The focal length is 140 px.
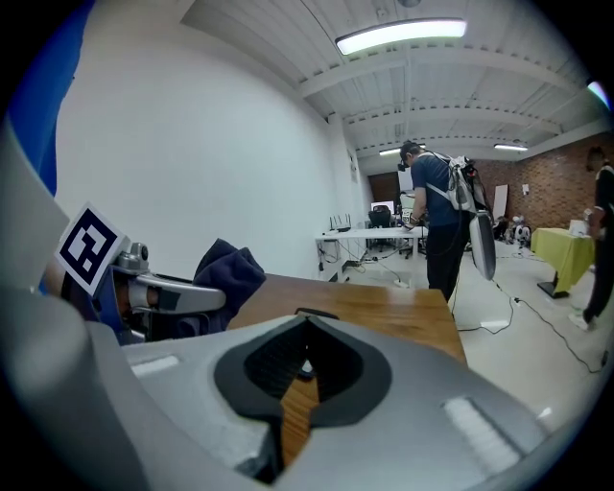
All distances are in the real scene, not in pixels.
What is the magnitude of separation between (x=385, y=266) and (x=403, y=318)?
2026mm

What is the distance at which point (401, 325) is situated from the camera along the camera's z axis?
0.851 ft

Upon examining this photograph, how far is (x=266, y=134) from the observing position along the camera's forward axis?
3.179ft

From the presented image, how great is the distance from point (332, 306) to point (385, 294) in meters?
0.159

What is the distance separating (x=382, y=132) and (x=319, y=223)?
2.725 meters

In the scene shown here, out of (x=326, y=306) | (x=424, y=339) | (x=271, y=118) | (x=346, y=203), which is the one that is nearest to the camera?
(x=424, y=339)

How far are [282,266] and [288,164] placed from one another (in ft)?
2.944

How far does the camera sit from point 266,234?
3.301ft

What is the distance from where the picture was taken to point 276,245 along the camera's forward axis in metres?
1.093

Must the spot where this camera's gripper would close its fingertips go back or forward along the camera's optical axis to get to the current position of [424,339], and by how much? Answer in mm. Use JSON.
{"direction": "forward", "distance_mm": 102}

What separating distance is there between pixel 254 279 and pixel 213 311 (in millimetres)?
60

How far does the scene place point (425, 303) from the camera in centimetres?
30.5

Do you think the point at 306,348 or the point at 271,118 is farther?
the point at 271,118

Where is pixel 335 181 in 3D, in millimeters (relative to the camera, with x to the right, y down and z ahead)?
(403, -973, 2122)

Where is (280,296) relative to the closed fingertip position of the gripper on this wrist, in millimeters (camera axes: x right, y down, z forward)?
(-87, 120, 354)

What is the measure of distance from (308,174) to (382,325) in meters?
1.542

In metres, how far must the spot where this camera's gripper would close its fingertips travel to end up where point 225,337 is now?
0.056

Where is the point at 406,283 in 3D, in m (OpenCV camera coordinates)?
(1.168, 0.466, 1.532)

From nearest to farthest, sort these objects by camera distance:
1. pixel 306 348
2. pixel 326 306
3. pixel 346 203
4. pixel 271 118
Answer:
pixel 306 348, pixel 326 306, pixel 271 118, pixel 346 203

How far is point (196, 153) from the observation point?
0.572 meters

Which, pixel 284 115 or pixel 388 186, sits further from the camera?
pixel 388 186

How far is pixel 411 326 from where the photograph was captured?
24.9 cm

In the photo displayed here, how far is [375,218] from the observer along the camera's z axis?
2654 mm

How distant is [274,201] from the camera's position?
1078mm

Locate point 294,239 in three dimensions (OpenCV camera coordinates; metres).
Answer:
(-0.133, -0.048, 1.274)

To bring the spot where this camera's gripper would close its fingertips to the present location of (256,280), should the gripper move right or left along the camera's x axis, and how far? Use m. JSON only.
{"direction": "left", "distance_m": 0.055}
